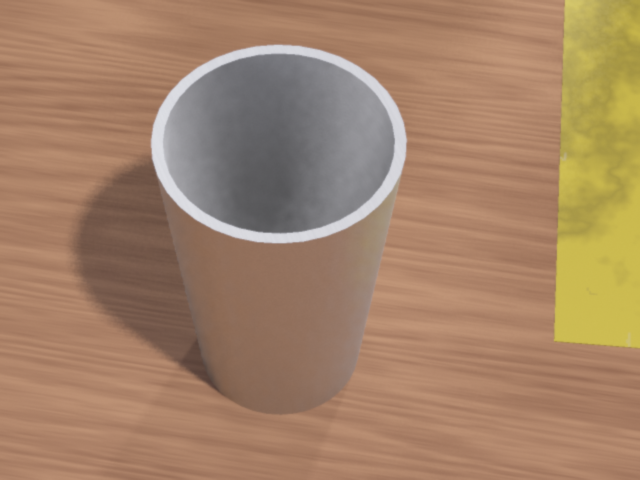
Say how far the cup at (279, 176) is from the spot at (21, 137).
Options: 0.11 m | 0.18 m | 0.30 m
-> 0.11 m
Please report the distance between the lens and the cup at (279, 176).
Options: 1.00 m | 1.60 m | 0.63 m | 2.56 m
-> 0.63 m
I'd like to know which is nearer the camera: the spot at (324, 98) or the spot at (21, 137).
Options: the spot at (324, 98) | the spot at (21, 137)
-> the spot at (324, 98)
